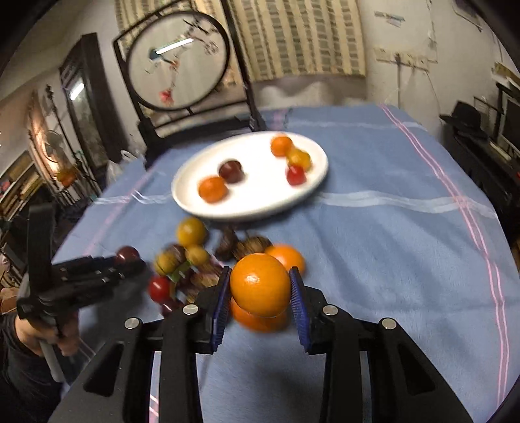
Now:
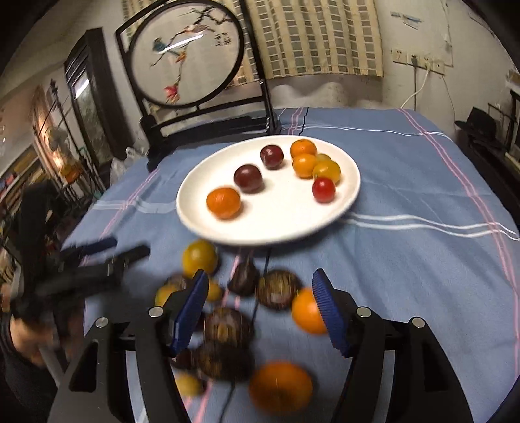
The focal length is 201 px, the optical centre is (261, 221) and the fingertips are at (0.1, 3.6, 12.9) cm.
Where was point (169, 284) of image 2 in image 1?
[167, 254]
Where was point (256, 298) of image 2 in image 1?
[236, 258]
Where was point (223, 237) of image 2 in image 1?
[211, 214]
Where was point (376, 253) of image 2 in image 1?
[340, 224]
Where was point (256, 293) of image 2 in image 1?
[236, 253]
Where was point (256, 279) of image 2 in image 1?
[235, 242]
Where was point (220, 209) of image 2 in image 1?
[209, 194]
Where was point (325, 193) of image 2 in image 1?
[296, 178]
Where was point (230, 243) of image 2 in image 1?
[216, 217]
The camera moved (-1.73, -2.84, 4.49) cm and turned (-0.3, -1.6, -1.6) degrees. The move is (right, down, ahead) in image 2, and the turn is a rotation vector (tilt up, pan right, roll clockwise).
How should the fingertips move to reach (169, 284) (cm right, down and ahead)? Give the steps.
Match in image 1: (167, 254)
Lens distortion: too large to triangulate
Depth ≈ 17.5 cm
Right of the camera ≈ -9.0 cm
Down from the camera ≈ 6.2 cm
From the fingertips = (right, down, depth) − fingertips = (-9.0, 6.2, 17.5) − (0.1, 3.6, 12.9) = (-9.1, 2.6, 4.6) cm
If I closed now, would that point be between the fingertips? no
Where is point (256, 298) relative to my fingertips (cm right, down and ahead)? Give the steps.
Match in image 1: (236, 258)
Lens distortion: small
Without the rotation = (236, 258) rotated by (0.3, 1.6, 1.6) degrees = (241, 256)
Disparity in y = 256 − 298 = -42 px
Pixels from centre = 256 − 221 = 35 px
Depth = (focal length × move down − pixels from centre × move ahead) ÷ disparity = (201 × (-2.84) − 35 × 4.49) ÷ (-42) = (-570.84 − 157.15) ÷ (-42) = -727.99 ÷ (-42) = 17.3 cm
Right of the camera ≈ -0.4 cm
Down from the camera ≈ 7.0 cm
From the fingertips = (right, down, depth) − fingertips = (-0.4, 7.0, 17.3) − (0.1, 3.6, 12.9) = (-0.5, 3.4, 4.4) cm
If I closed now, would that point be between the fingertips? no
